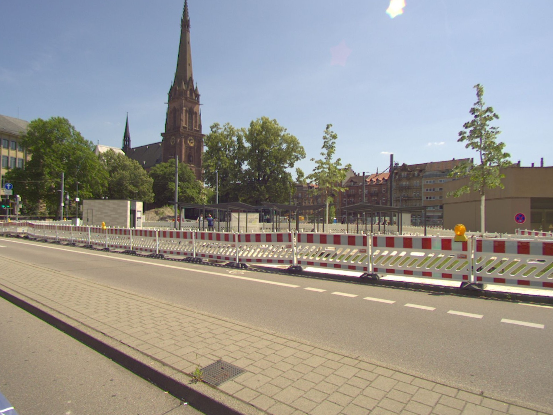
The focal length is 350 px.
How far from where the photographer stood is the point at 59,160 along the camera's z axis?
65569 mm

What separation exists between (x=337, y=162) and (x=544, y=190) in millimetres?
13169

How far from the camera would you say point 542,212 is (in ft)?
68.6

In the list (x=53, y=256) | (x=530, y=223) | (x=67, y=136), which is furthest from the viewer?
(x=67, y=136)

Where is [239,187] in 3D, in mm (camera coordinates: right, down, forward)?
(-6991, -3561, 64882)

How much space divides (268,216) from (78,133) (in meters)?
48.7

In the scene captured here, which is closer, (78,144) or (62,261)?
(62,261)

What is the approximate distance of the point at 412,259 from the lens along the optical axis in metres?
17.0

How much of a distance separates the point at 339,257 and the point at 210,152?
6032 cm

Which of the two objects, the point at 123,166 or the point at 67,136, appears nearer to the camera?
the point at 67,136

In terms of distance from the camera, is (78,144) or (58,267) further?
(78,144)

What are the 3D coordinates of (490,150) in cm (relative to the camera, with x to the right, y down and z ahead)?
(679, -177, 1153)

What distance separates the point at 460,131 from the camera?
11.8 metres

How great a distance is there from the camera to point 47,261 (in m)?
11.0

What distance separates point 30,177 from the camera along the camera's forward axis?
6266 cm

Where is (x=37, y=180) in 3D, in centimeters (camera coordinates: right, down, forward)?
(-4627, -500, 6417)

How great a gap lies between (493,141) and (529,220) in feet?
36.3

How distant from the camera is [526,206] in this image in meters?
20.5

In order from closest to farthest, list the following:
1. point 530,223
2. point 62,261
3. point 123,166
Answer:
point 62,261
point 530,223
point 123,166

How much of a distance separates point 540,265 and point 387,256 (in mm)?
5901

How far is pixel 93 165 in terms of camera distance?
6671cm

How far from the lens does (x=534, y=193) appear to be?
20.6 metres

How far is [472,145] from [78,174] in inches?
2850
